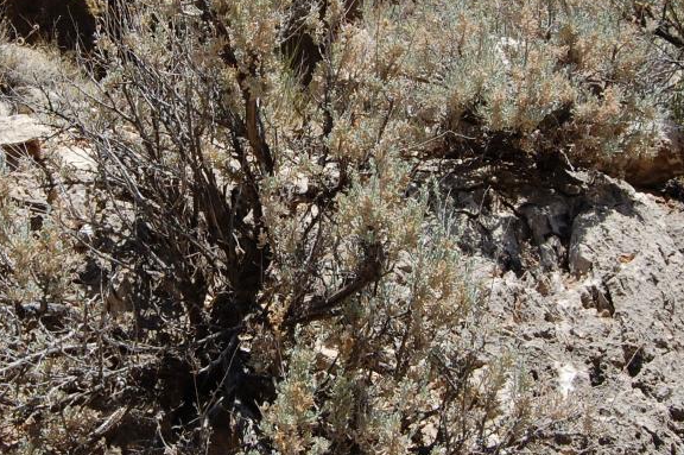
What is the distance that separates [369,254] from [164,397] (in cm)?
85

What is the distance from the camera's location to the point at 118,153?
346cm

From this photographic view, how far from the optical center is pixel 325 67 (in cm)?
376

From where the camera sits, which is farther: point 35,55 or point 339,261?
point 35,55

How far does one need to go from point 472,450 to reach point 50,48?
14.9 ft

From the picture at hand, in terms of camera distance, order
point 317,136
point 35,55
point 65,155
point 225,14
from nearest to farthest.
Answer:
point 225,14
point 317,136
point 65,155
point 35,55

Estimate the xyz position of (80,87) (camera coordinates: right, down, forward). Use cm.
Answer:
(-101, -54, 374)

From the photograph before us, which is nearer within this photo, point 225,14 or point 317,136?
point 225,14

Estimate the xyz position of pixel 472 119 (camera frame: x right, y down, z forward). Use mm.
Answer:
(593, -500, 4610)

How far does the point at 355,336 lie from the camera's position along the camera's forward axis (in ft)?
10.7

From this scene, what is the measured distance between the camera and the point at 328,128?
3755 mm

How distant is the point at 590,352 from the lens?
12.4 ft

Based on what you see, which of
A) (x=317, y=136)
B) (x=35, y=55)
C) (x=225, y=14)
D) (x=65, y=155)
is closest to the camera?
(x=225, y=14)

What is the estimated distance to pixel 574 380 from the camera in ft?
12.1

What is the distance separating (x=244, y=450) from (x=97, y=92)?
6.17 feet

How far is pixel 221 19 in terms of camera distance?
3.27 metres

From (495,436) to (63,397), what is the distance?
140 centimetres

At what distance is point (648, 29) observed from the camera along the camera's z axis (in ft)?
17.1

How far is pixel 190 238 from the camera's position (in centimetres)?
340

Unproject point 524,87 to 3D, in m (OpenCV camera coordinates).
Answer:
(0.78, -0.61, 4.35)

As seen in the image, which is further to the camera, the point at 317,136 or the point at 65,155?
the point at 65,155

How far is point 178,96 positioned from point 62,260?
73 centimetres

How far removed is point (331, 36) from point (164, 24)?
76 centimetres
